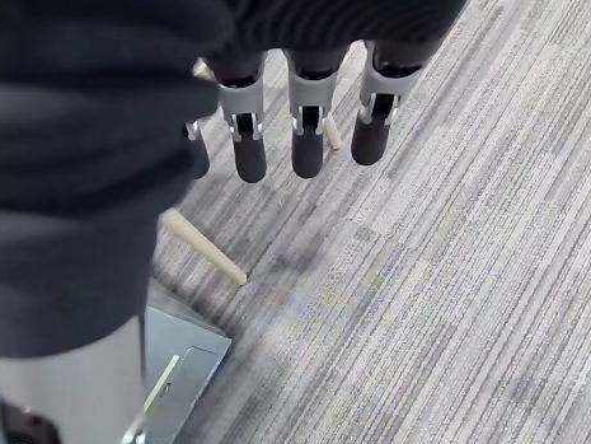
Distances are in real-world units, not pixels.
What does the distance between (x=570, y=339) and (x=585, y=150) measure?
0.307 metres

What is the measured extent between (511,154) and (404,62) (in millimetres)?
694

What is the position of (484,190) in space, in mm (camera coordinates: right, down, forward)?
(308, -51, 698)

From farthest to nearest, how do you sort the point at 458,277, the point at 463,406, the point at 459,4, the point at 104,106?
the point at 458,277, the point at 463,406, the point at 459,4, the point at 104,106

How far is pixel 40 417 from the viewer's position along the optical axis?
2.48 inches

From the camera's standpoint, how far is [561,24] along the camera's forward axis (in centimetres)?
81.6

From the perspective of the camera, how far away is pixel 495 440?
525 mm

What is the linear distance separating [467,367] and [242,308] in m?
0.363

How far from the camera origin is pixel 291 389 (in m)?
0.621

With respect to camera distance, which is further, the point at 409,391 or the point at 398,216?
the point at 398,216

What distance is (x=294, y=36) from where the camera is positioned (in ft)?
0.262

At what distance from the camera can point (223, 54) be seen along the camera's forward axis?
9.9cm

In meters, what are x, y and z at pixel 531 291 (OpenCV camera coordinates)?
(0.332, 0.100, 0.602)

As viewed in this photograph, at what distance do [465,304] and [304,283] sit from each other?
25.0 centimetres

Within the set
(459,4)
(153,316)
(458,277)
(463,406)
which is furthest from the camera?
(458,277)

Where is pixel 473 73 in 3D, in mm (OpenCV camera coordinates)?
(336, -282, 822)

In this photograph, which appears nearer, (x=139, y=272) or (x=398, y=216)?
(x=139, y=272)

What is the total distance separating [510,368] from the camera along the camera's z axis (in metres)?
0.562

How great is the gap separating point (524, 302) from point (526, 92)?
39.0 centimetres

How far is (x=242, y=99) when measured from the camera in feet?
0.469

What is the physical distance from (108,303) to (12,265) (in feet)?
0.050

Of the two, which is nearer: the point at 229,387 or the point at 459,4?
the point at 459,4

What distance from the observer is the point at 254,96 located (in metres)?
0.144
